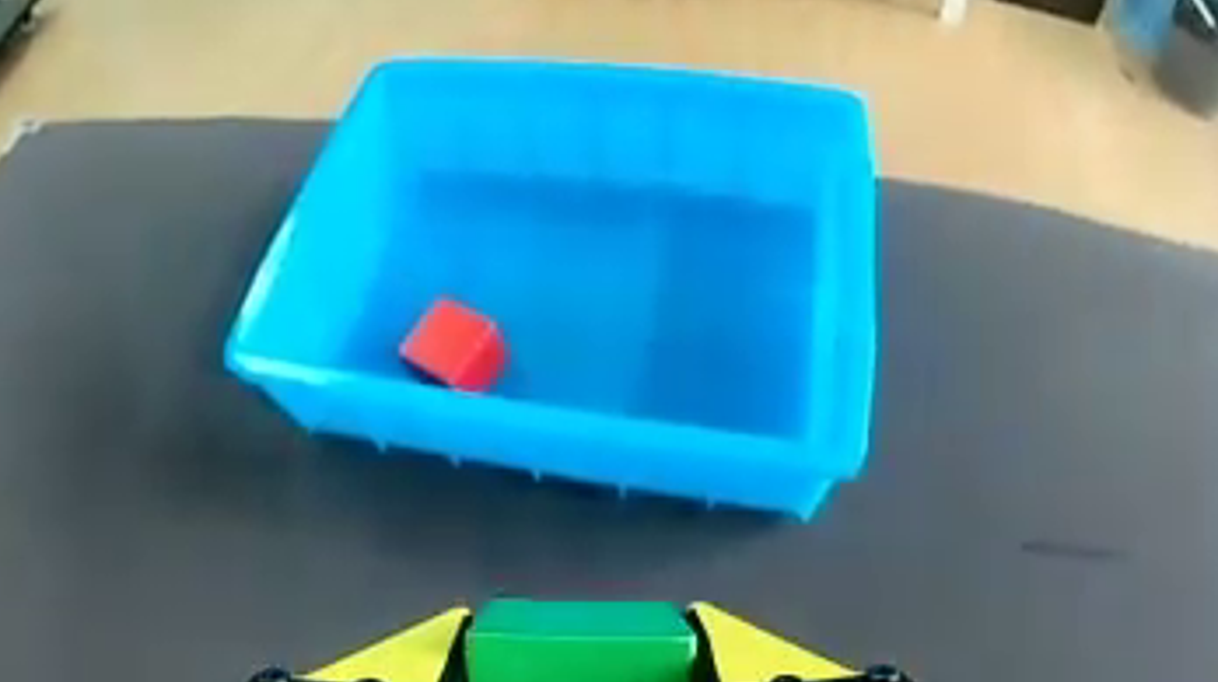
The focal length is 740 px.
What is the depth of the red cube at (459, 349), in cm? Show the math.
Actual size ≈ 3.8 cm
Edges: (417, 323), (498, 373)
Size in the image = √((498 − 417)² + (373 − 323)²) = 95 px
Depth = focal length × actual size ÷ size in the image = 740 × 3.8 ÷ 95 = 29.6 cm
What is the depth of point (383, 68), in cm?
31.6
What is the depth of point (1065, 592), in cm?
24.7
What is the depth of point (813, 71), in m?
1.42
